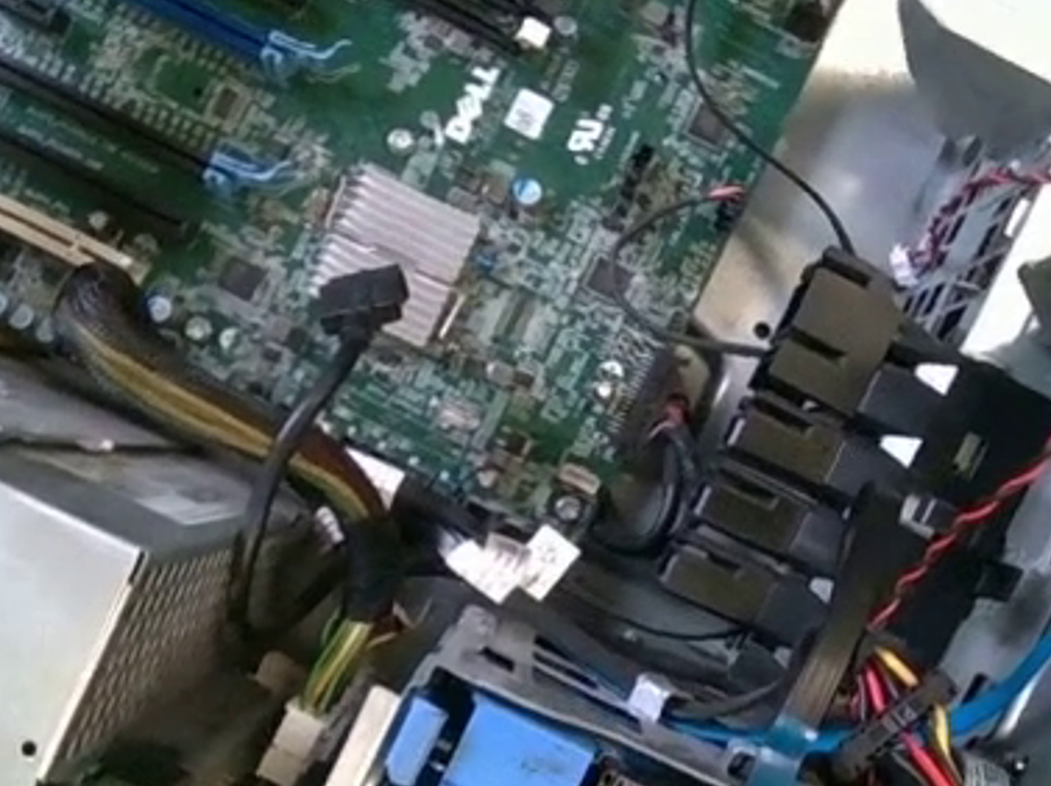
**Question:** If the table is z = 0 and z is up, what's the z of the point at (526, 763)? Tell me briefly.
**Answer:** Measured up from the table, the point at (526, 763) is at 15.5 cm.

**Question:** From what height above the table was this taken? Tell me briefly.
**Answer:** The camera is 37.8 cm above the table.

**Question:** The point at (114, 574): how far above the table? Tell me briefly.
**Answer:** Relative to the table, the height of the point at (114, 574) is 16.4 cm.

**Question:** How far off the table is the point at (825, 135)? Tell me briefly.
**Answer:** The point at (825, 135) is 0.0 cm above the table.

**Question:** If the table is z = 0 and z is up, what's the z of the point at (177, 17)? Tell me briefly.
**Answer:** Relative to the table, the height of the point at (177, 17) is 1.6 cm.

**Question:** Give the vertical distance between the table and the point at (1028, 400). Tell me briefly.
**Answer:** The point at (1028, 400) is 9.9 cm above the table.

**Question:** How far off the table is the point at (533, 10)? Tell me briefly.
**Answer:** The point at (533, 10) is 2.5 cm above the table.

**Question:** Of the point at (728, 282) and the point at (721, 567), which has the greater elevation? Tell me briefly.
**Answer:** Of the point at (728, 282) and the point at (721, 567), the point at (721, 567) is higher.

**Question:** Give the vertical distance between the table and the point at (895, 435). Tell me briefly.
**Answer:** Measured up from the table, the point at (895, 435) is at 9.4 cm.

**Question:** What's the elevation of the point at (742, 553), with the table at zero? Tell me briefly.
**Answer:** Relative to the table, the height of the point at (742, 553) is 8.9 cm.

